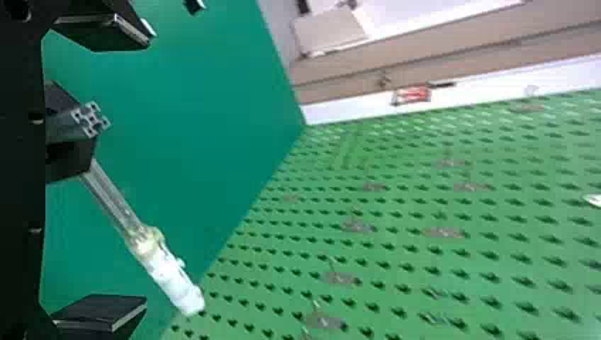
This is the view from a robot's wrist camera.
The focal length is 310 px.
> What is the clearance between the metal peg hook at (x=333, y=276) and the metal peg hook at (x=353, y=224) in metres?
0.092m.
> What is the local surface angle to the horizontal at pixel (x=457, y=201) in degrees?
0°.
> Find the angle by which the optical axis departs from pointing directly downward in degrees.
59°.
